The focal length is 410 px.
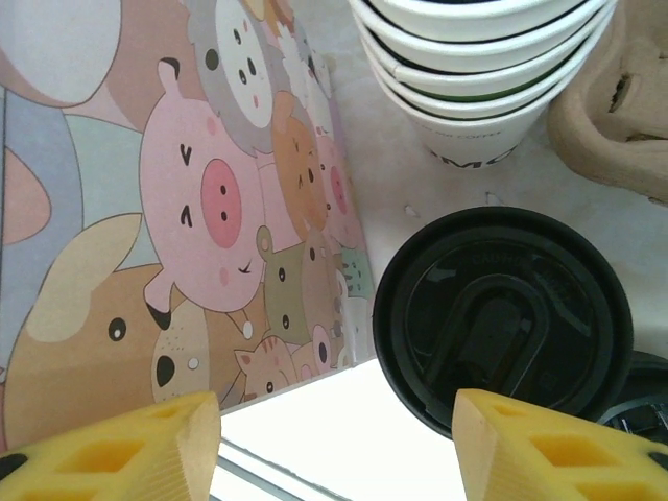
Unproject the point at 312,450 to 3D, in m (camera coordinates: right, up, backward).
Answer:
(-0.015, -0.132, -0.277)

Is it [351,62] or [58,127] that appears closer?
[58,127]

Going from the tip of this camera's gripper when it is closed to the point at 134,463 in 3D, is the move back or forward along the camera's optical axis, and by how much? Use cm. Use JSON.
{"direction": "back", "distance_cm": 3.1}

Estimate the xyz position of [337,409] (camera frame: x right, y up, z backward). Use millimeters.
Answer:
(2, -103, -274)

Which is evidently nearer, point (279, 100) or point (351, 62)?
point (279, 100)

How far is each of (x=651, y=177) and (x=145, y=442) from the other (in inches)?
8.02

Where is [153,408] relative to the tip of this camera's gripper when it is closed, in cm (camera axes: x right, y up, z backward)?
(-3.6, 0.5, 1.2)

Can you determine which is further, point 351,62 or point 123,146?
point 351,62

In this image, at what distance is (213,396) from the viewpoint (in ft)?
0.294

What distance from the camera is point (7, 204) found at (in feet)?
0.235

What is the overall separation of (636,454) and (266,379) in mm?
105

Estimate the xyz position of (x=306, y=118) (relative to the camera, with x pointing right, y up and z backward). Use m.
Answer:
(-0.015, 0.074, -0.221)

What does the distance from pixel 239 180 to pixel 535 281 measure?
107mm

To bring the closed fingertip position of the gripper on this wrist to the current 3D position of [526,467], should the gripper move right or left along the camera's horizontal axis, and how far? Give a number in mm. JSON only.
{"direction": "right", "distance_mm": 28}

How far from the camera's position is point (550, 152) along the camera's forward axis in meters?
0.248

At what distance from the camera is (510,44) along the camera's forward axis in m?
0.108

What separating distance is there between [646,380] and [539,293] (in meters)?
0.110

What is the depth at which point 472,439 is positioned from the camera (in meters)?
0.082

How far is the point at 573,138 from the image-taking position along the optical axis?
0.181 m

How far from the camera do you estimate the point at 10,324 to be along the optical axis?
0.069 m

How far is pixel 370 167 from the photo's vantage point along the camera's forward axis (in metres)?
0.283

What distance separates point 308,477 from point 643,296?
23.4 centimetres

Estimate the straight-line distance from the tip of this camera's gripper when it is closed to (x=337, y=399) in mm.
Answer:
191

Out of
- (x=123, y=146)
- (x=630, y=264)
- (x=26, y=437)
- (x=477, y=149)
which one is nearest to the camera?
(x=26, y=437)

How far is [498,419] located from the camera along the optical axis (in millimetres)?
75

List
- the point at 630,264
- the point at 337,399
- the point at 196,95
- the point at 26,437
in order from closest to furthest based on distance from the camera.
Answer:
the point at 26,437 < the point at 196,95 < the point at 630,264 < the point at 337,399

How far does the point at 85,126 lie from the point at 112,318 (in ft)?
0.139
